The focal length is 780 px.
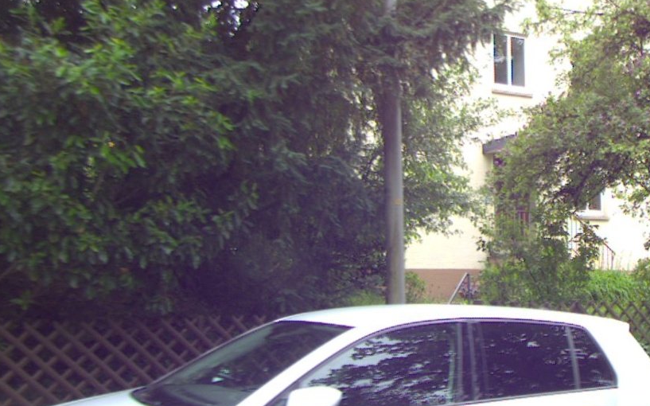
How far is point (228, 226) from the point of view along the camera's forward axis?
6.61m

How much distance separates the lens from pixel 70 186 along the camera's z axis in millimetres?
5725

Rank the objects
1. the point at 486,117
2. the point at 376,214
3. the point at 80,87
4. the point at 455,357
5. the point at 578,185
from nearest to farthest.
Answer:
the point at 455,357 < the point at 80,87 < the point at 376,214 < the point at 486,117 < the point at 578,185

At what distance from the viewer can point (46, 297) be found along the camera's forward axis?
21.9 feet

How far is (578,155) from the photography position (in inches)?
401

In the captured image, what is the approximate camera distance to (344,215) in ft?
24.6

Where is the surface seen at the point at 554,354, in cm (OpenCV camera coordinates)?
(143, 90, 467)

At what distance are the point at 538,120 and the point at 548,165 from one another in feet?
2.45

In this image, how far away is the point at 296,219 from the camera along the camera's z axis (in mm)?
7238

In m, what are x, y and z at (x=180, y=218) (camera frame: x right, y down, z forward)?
(-1.07, 0.13, 6.19)

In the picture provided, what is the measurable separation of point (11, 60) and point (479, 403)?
13.6 ft

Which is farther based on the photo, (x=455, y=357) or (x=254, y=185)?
(x=254, y=185)

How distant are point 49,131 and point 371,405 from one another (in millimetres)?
3179

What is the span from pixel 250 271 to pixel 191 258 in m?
3.27

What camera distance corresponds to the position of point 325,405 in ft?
10.9

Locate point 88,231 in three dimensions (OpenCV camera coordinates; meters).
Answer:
(-1.64, 0.21, 5.85)

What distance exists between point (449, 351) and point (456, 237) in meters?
14.6

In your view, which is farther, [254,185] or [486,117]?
[486,117]

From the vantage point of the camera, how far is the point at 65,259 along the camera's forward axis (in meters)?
5.94

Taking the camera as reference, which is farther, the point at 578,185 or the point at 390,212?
the point at 578,185

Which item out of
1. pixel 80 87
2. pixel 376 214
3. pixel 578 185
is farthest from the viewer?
pixel 578 185

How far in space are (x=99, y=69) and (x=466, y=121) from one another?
5.50m

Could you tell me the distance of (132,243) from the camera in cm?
610
